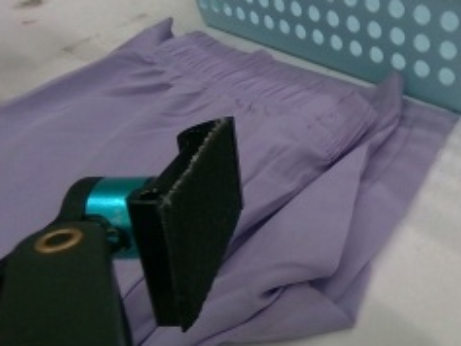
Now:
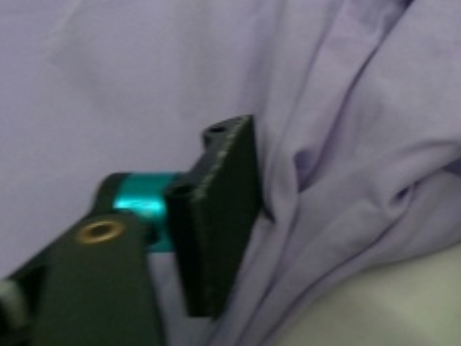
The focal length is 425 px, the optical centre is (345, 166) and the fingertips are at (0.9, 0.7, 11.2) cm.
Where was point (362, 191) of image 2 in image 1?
[244, 283]
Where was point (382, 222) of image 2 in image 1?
[251, 307]
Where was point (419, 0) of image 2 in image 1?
[329, 171]
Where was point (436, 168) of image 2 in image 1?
[302, 282]
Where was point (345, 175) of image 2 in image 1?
[238, 271]
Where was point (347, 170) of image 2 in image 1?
[241, 268]
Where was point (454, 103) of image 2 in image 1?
[319, 242]
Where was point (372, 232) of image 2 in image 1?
[245, 312]
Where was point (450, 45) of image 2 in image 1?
[332, 206]
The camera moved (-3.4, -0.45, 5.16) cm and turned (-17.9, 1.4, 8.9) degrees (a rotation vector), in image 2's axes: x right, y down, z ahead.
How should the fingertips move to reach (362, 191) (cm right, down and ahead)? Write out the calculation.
Same point in image 1: (244, 283)
Lens distortion: small
Without the rotation = (244, 283) rotated by (17.9, -1.4, -8.9) degrees = (246, 163)
Parallax in x = 246 − 362 = -116 px
Pixels from centre = 246 − 345 = -99 px
Depth = (focal length × move right − pixels from centre × move ahead) / parallax = (425 × (-3.4) − (-99) × 5.16) / (-116) = (-1445 − (-510.84)) / (-116) = -934.16 / (-116) = 8.1 cm
Right of the camera = (x − centre x) × depth / focal length = (362 − 345) × 8.1 / 425 = 0.3 cm
Down from the camera = (y − centre y) × depth / focal length = (191 − 166) × 8.1 / 425 = 0.5 cm
Offset = (right, down, depth) − fingertips = (0.3, 0.5, 8.1) − (0.9, 0.7, 11.2) = (-0.6, -0.2, -3.1) cm
If I closed now, would that point be between the fingertips? maybe
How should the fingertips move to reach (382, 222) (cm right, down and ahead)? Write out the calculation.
Same point in image 1: (251, 307)
Lens distortion: small
Without the rotation = (251, 307) rotated by (17.9, -1.4, -8.9) degrees = (257, 183)
Parallax in x = 257 − 382 = -125 px
Pixels from centre = 257 − 345 = -88 px
Depth = (focal length × move right − pixels from centre × move ahead) / parallax = (425 × (-3.4) − (-88) × 5.16) / (-125) = (-1445 − (-454.08)) / (-125) = -990.92 / (-125) = 7.9 cm
Right of the camera = (x − centre x) × depth / focal length = (382 − 345) × 7.9 / 425 = 0.7 cm
Down from the camera = (y − centre y) × depth / focal length = (222 − 166) × 7.9 / 425 = 1.0 cm
Offset = (right, down, depth) − fingertips = (0.7, 1.0, 7.9) − (0.9, 0.7, 11.2) = (-0.2, 0.3, -3.3) cm
If I closed now, would that point be between the fingertips? maybe
